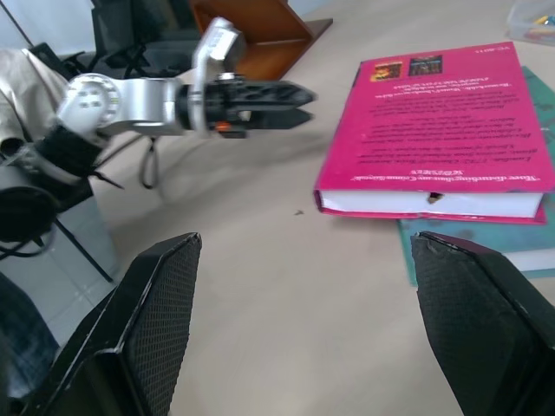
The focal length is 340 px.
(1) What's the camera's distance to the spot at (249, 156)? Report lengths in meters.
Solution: 0.435
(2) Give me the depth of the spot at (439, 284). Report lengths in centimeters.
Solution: 8.4
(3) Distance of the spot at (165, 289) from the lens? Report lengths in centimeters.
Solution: 7.3
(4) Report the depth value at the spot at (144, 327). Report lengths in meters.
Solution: 0.063
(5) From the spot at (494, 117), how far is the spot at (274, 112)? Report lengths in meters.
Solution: 0.197
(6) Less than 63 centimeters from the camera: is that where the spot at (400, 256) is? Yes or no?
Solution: yes
